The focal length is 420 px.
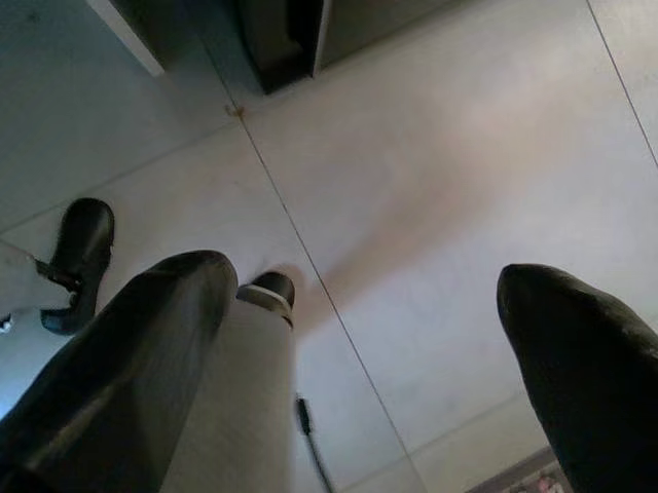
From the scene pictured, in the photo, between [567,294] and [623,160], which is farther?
[623,160]

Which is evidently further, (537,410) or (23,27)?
(23,27)

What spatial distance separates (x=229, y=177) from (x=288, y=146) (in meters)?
0.097

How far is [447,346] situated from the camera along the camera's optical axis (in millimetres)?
669

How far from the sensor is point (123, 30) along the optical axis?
0.457m

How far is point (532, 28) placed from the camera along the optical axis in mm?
657

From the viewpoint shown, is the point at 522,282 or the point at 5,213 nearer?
the point at 522,282

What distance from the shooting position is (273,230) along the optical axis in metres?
0.625

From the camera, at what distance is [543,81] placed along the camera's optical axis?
26.18 inches

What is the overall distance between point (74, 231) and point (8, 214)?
0.363 ft

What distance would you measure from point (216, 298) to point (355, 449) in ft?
2.134

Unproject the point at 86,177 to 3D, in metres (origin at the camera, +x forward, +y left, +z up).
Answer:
(0.590, 0.346, 0.092)

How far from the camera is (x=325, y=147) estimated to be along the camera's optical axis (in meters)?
0.622

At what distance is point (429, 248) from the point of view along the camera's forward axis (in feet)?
2.141

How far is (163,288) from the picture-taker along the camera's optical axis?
7.3 centimetres

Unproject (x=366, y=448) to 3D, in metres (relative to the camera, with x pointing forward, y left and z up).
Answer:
(0.660, -0.058, -0.328)

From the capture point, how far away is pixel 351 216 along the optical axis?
0.634 m

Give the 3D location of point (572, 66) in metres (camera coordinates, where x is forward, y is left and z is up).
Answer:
(0.671, -0.392, 0.285)

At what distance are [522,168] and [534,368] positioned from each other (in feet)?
2.144

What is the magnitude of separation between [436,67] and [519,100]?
0.482ft

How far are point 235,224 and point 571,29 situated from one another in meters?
0.617
